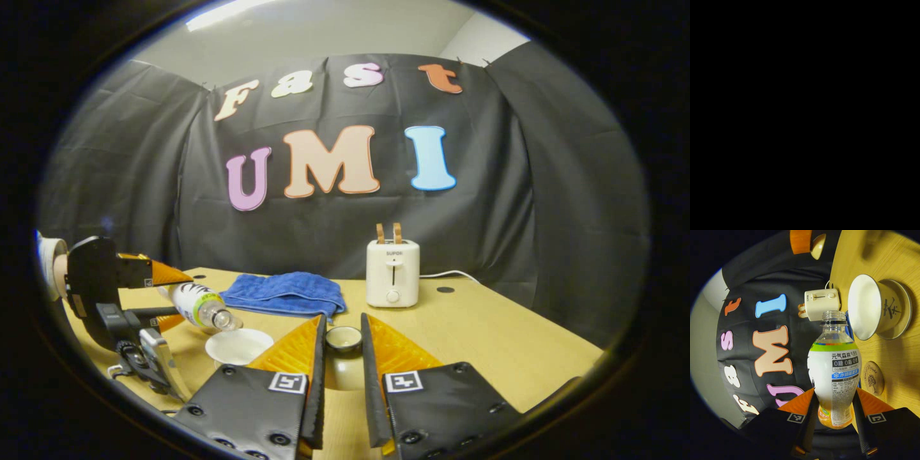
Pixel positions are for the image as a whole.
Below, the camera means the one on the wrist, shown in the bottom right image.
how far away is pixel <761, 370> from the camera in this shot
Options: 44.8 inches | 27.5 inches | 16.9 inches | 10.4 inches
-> 27.5 inches
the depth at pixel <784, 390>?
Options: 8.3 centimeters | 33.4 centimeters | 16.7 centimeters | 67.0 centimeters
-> 67.0 centimeters
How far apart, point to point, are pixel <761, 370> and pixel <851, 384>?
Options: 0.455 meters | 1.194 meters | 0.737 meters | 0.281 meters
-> 0.737 meters
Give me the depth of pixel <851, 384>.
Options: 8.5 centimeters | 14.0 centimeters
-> 8.5 centimeters
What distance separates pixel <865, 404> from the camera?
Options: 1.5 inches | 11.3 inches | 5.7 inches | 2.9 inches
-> 2.9 inches
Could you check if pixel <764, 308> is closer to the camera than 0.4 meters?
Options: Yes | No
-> No
